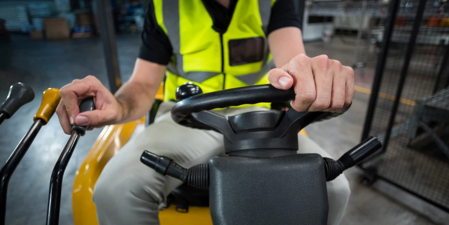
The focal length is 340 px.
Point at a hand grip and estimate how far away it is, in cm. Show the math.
Pixel: (83, 109)
Edge pixels: (78, 132), (90, 97)
Size in pixels = sqrt((90 - 78)^2 + (132 - 97)^2) = 37 px
Actual size ≈ 6.6 cm
Depth = focal length * actual size / size in pixels = 340 * 6.6 / 37 = 60.6 cm
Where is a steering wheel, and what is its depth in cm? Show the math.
Pixel: (244, 122)
Edge pixels: (172, 107), (344, 110)
Size in pixels = sqrt((344 - 172)^2 + (110 - 107)^2) = 172 px
Actual size ≈ 27.8 cm
Depth = focal length * actual size / size in pixels = 340 * 27.8 / 172 = 55.0 cm
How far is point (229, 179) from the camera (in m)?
0.51
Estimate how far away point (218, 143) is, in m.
0.81
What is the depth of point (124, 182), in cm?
65.7
